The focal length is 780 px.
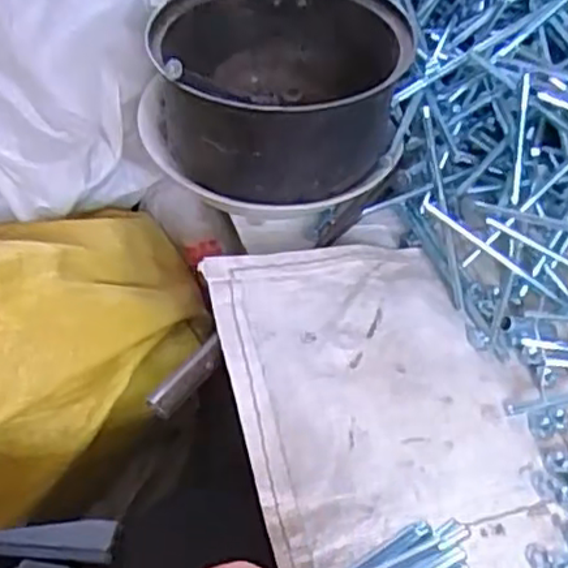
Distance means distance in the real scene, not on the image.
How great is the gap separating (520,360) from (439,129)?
0.167 meters

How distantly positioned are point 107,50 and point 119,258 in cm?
15.5

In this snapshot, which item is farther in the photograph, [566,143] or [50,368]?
[566,143]

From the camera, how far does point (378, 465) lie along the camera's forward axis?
1.457 feet

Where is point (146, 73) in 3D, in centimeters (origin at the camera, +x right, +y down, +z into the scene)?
(-10.1, -15.4, 55.6)

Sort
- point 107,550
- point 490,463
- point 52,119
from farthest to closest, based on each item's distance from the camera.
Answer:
1. point 52,119
2. point 490,463
3. point 107,550

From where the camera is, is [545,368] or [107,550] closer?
[107,550]

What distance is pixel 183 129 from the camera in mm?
480

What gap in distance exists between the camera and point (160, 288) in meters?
0.572

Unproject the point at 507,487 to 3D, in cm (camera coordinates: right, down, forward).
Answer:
(12.4, 11.4, 45.4)

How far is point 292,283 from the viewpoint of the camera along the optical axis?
50.5 centimetres

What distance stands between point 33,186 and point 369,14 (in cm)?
26.8

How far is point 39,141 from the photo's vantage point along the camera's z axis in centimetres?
55.1

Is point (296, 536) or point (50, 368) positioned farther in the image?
point (50, 368)

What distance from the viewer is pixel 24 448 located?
0.486 m

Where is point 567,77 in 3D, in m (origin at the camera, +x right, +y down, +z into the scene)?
(0.189, -0.139, 0.532)

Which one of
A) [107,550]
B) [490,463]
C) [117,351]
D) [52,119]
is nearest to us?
[107,550]

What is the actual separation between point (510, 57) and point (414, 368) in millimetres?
231

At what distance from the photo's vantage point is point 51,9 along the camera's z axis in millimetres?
554

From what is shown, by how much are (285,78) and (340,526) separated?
0.324 meters

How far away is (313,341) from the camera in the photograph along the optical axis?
48.4 cm

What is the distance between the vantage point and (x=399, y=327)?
0.499 meters

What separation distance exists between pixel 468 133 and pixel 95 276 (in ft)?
0.956
